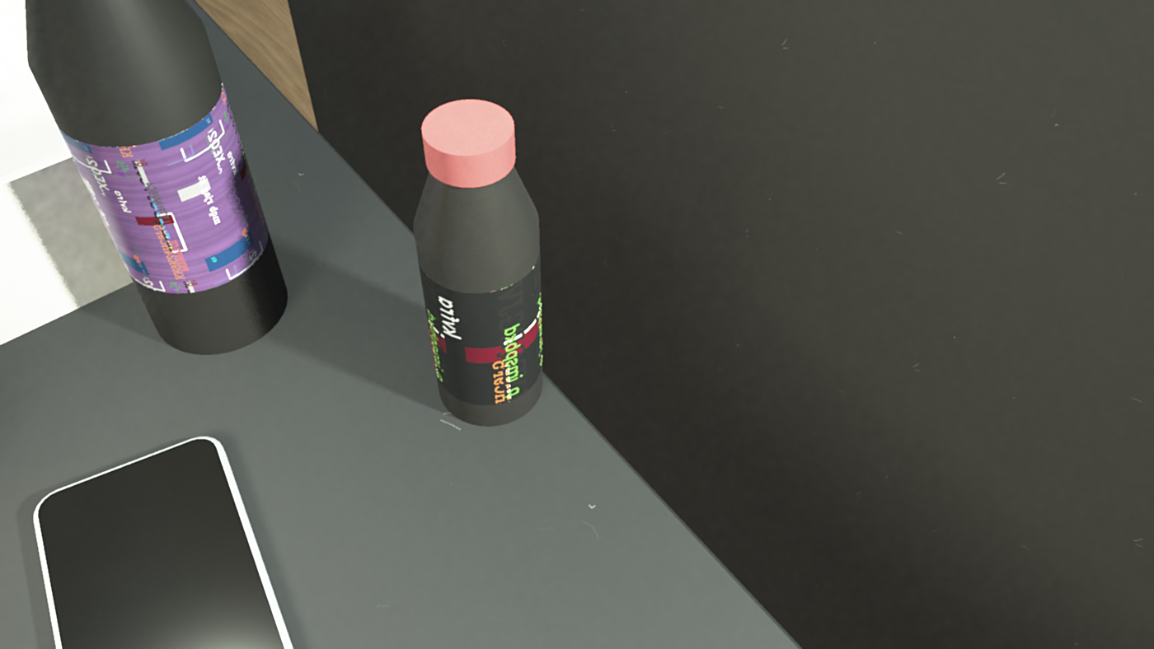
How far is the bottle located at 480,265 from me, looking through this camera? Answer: About 12.8 inches.
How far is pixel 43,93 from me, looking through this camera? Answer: About 12.9 inches.
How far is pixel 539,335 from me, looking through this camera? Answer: About 14.9 inches.
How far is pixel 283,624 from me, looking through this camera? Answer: About 13.1 inches.
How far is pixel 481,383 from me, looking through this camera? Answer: About 14.7 inches.
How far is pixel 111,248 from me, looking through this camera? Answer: About 16.9 inches.
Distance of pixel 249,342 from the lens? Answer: About 16.6 inches.
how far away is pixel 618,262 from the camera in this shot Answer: About 35.3 inches.
